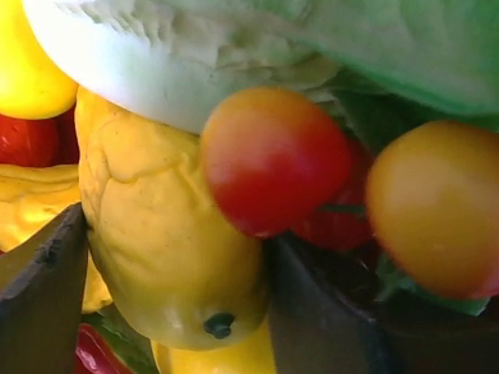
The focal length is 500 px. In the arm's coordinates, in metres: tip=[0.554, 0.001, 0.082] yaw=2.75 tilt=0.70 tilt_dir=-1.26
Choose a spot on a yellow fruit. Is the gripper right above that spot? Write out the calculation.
Yellow fruit: at (161, 230)
Where the gripper would land: (175, 213)
Offset right in the picture ~ 0.014 m (measured in the arm's xy plane; from this camera angle, the point appears left of the landing spot)
Offset up in the picture ~ 0.013 m (measured in the arm's xy plane; from this camera angle, the point appears below the landing spot)
Picture right, in the arm's axes = (cos(yaw), sin(yaw)) = (cos(2.75), sin(2.75)) = (-0.924, 0.382)
Picture up, in the arm's axes = (-sin(yaw), cos(yaw)) = (-0.382, -0.924)
Move = offset right * picture right + offset up * picture up = 0.014 * (-0.924, 0.382) + 0.013 * (-0.382, -0.924) = (-0.018, -0.007) m
New position = tip + move = (0.554, 0.001) + (-0.018, -0.007) = (0.536, -0.006) m
Length of the move = sqrt((-0.018)**2 + (-0.007)**2) = 0.019 m
Lined up (within 0.02 m)? 0.019 < 0.02, so yes
